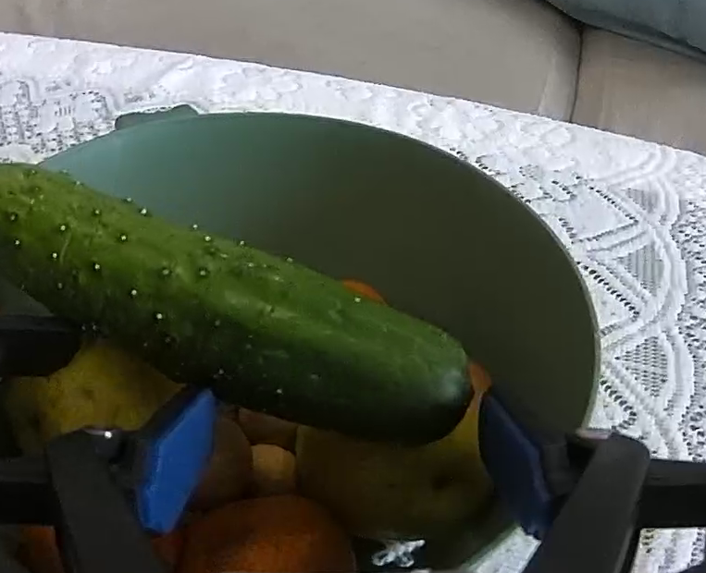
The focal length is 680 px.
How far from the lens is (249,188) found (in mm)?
260

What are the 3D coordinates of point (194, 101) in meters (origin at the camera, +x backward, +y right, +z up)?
(-0.440, -0.105, 0.122)

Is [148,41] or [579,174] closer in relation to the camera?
[579,174]

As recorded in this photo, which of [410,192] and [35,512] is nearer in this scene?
[35,512]

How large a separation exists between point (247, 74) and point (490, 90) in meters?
0.185

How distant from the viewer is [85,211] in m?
0.156

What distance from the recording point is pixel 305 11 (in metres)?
0.577

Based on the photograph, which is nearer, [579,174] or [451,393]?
[451,393]

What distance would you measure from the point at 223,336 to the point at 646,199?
12.36 inches

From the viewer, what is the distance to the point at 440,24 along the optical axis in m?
0.572

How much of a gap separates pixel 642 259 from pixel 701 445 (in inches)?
4.64

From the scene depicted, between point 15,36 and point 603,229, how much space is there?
513 millimetres

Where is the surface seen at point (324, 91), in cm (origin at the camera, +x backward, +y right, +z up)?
(-45.8, -1.9, 13.2)

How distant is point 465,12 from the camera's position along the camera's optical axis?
0.589 metres

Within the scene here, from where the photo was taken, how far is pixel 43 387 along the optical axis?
0.572 feet

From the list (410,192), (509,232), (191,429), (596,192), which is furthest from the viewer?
(596,192)

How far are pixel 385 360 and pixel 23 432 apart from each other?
0.116 m

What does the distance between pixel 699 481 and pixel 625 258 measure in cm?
26.3

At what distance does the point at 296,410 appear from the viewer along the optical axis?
13.5 centimetres

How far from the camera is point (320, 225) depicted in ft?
0.856

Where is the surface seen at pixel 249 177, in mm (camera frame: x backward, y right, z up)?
(-259, -39, 41)

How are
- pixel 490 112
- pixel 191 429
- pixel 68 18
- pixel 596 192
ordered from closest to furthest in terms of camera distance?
pixel 191 429 < pixel 596 192 < pixel 490 112 < pixel 68 18

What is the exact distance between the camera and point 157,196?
253 millimetres
